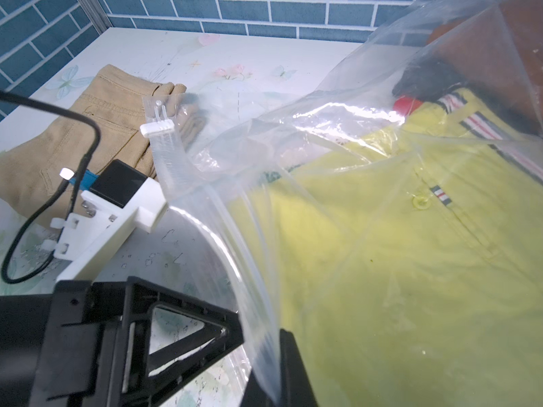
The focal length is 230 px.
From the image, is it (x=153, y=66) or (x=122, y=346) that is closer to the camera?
(x=122, y=346)

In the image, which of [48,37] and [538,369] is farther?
[48,37]

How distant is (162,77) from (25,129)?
0.905 ft

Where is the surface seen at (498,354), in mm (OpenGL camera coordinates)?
(154, -96, -152)

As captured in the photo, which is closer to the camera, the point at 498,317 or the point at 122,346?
the point at 122,346

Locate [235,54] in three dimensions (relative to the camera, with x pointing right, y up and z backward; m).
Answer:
(-0.077, 0.294, -0.495)

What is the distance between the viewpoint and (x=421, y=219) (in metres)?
0.205

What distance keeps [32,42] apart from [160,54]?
290mm

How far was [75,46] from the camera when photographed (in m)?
0.608

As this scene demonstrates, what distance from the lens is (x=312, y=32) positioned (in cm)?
51.6

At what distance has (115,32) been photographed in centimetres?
61.3

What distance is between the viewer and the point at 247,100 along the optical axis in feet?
1.362

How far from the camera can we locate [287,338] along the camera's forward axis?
85 millimetres

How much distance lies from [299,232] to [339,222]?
0.039 m

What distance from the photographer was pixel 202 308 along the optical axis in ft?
0.484

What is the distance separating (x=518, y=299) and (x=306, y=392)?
19.9 cm

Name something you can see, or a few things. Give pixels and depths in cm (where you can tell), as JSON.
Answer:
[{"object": "white zip slider", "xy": [154, 128]}, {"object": "lime-yellow trousers", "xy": [437, 282], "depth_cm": 17.9}, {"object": "floral counter", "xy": [163, 49], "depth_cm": 54.1}, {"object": "vacuum bag", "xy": [349, 148]}]

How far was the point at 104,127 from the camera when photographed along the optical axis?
0.378m
